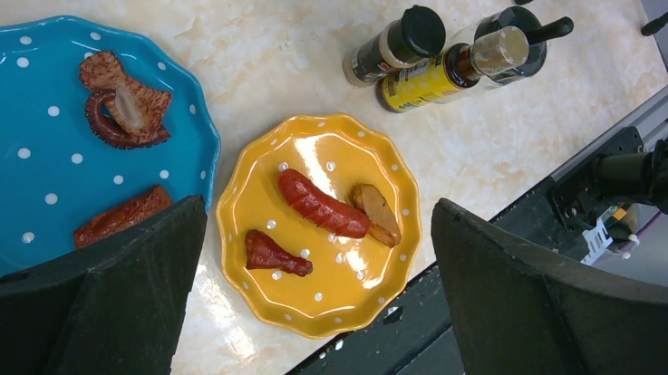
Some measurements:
(1) Which horizontal direction in the frame leads the yellow plate seen at [325, 302] to the blue plate seen at [24, 175]?
Solution: left
(2) Which way must the gold pourer cap seen at [501, 48] move to be centred horizontally in the photo, right or left?
Solution: left
(3) Which way along the image's horizontal axis does the yellow bottle need to go to meet the yellow plate seen at [325, 302]? Reply with left or right.
Solution: left
(4) Would the gripper, opening to 0.01 m, be too small for the yellow bottle? (yes/no)
Solution: Yes.
(5) Quick one: the gold pourer cap seen at [501, 48] narrower than 0.05 m? (yes/no)
Solution: Yes.
(6) Assuming the yellow plate seen at [325, 302] stays put, should the yellow bottle be carried down or up in the picture to reach it?
Solution: down
